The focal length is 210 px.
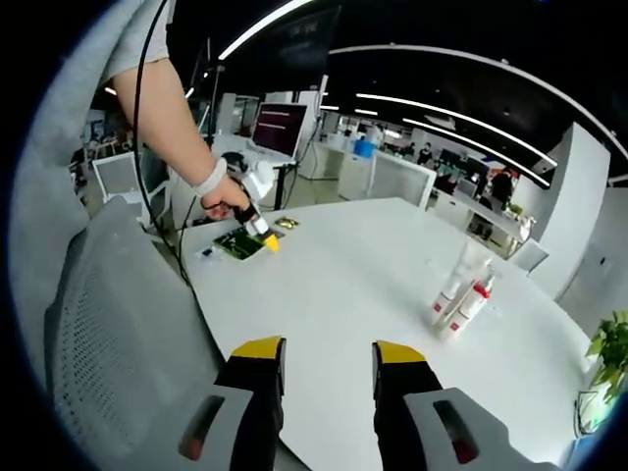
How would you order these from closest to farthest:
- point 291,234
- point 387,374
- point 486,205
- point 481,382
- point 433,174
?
point 387,374 < point 481,382 < point 291,234 < point 433,174 < point 486,205

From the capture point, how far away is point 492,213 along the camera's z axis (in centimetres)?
236.9

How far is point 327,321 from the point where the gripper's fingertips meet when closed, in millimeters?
217

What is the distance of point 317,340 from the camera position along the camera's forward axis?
11.59 inches

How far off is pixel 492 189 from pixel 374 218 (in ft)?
13.343

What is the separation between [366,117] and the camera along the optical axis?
4907 millimetres

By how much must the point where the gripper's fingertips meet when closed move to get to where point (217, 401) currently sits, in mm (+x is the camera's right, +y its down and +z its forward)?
(-46, -6, -83)

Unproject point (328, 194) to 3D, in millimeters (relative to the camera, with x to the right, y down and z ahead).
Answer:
(8, -823, 3252)

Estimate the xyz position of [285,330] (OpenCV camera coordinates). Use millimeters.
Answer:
(-66, 130, 298)

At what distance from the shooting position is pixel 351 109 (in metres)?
4.871

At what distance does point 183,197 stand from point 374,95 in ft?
16.492

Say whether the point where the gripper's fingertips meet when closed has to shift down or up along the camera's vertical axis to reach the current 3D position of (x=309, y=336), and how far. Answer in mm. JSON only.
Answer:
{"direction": "down", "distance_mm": 83}

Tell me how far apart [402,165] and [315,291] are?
1064mm

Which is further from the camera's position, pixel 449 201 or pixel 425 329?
pixel 449 201

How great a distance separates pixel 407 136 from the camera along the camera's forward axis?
15.859 feet

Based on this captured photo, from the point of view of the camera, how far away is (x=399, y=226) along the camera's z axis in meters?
0.780

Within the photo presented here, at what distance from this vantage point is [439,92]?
290.0cm

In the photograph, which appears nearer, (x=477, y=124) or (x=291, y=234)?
(x=291, y=234)

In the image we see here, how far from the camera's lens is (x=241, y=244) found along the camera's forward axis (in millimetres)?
457

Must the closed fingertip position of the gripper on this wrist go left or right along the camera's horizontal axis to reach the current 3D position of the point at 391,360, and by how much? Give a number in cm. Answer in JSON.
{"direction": "right", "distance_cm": 1.9}

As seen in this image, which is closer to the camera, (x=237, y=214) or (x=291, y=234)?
(x=237, y=214)

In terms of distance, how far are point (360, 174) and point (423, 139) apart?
332.0 centimetres

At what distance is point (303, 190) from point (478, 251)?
10.106ft

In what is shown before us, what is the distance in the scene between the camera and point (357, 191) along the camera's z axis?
3036mm

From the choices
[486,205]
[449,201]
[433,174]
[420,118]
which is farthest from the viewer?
[420,118]

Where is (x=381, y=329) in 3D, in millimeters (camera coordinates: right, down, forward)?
(94, 146, 337)

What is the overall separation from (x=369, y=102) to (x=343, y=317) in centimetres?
599.4
